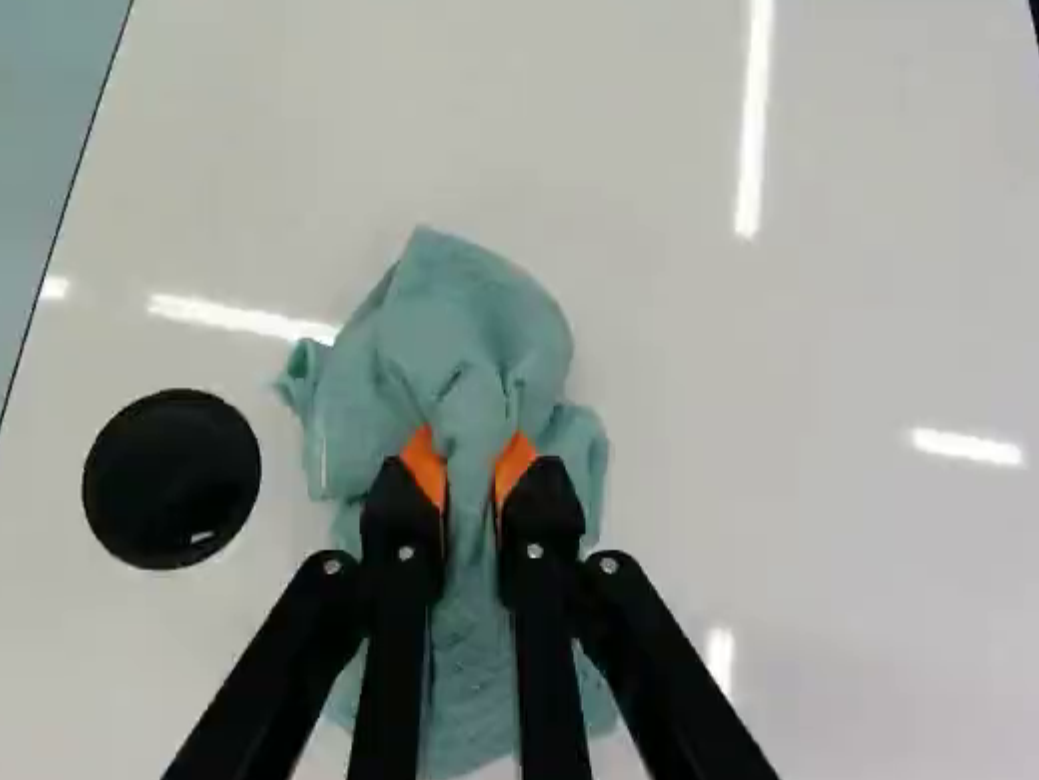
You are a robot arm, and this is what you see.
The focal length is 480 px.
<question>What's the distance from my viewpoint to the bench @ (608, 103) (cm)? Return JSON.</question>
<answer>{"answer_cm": 28.8}</answer>
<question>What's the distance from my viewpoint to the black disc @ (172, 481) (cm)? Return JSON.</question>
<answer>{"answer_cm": 24.4}</answer>
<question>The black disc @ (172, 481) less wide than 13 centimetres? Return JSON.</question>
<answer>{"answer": true}</answer>
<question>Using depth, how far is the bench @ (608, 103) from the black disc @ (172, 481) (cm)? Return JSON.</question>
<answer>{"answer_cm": 32.5}</answer>
